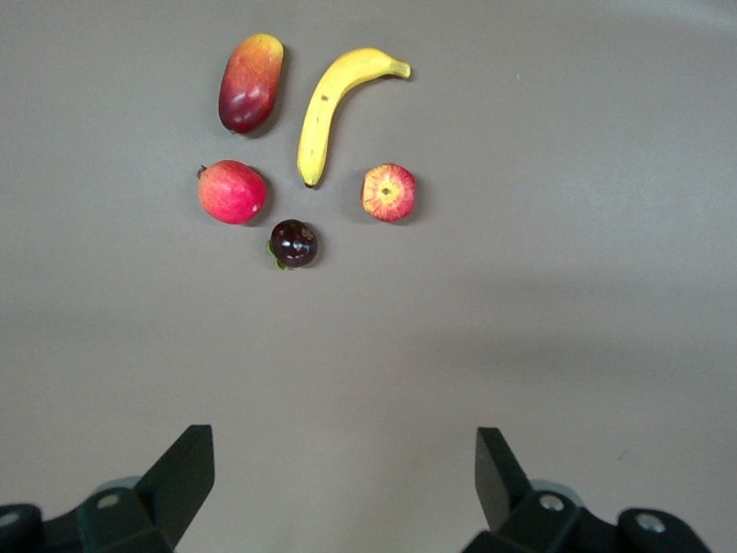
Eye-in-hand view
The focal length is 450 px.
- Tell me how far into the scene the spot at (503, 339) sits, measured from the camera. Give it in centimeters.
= 60.0
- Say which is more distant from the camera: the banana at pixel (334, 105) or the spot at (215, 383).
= spot at (215, 383)
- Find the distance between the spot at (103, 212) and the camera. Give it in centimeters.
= 60.2
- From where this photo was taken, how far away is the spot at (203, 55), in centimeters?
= 57.1
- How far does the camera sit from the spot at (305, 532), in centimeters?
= 64.9
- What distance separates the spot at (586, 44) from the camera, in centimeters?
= 54.8
